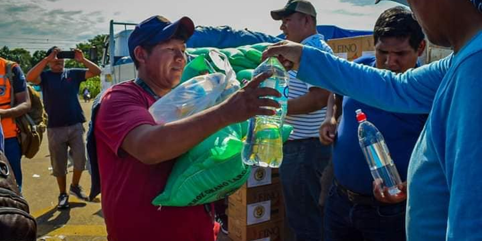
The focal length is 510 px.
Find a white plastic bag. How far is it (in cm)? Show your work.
Position in the image: (197, 92)
Edge pixels: (154, 118), (234, 71)
Apparent size = √((234 − 154)² + (118 − 71)²) = 93 px
Actual size ≈ 27.8 cm
Depth = focal length × actual size ÷ apparent size = 510 × 27.8 ÷ 93 = 152.5 cm
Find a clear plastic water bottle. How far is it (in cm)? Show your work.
Position in the image: (267, 125)
Edge pixels: (261, 165), (277, 58)
Apparent size = √((277 − 261)² + (165 − 58)²) = 108 px
Actual size ≈ 36.9 cm
Depth = focal length × actual size ÷ apparent size = 510 × 36.9 ÷ 108 = 174.2 cm
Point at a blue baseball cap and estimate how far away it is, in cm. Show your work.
Position in the image: (157, 31)
Edge pixels: (127, 40), (192, 22)
Apparent size = √((192 − 127)² + (40 − 22)²) = 67 px
Actual size ≈ 22.0 cm
Depth = focal length × actual size ÷ apparent size = 510 × 22.0 ÷ 67 = 167.5 cm
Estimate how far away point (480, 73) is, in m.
0.97
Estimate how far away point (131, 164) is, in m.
1.53
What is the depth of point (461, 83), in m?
0.99
